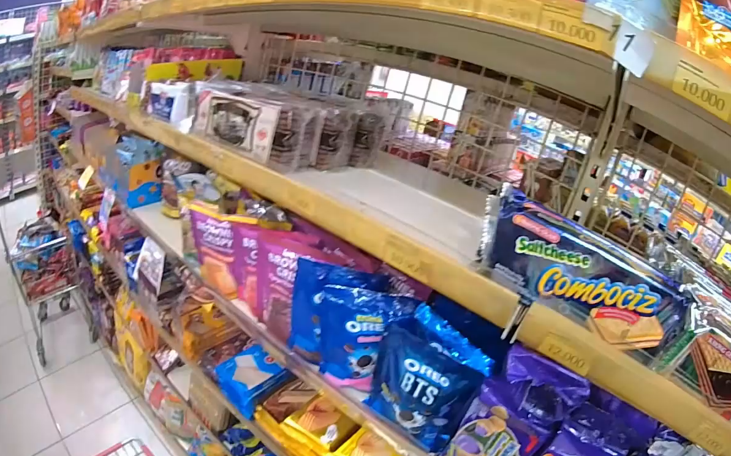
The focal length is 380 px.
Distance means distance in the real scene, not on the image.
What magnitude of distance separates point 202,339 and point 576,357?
71.5cm

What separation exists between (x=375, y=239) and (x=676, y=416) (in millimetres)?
340

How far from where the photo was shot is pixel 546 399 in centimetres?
31.1

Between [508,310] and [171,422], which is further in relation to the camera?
[171,422]

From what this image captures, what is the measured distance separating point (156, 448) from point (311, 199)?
123.1 centimetres

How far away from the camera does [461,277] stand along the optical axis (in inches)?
12.85

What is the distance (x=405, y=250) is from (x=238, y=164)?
0.271m

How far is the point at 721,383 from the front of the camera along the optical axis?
0.185 m

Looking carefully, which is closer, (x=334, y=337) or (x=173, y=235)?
(x=334, y=337)

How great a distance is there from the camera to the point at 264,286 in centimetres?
53.8

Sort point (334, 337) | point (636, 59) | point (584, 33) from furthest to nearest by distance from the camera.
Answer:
point (334, 337), point (584, 33), point (636, 59)

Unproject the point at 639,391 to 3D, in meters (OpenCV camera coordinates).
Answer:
(0.236, 0.130, 0.236)

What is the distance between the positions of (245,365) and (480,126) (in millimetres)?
617

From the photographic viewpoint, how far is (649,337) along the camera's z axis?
230 millimetres

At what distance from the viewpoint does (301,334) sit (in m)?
0.506

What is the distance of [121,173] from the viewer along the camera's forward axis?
808 millimetres

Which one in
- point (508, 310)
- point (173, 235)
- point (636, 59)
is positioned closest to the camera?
point (636, 59)

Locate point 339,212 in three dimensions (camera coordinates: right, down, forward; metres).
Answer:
(-0.027, -0.016, 0.389)

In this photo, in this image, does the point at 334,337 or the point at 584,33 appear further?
the point at 334,337

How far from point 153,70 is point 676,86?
0.866 meters

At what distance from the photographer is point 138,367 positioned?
1060 millimetres

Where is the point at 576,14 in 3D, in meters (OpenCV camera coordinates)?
(0.156, -0.172, 0.222)

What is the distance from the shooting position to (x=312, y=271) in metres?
0.497
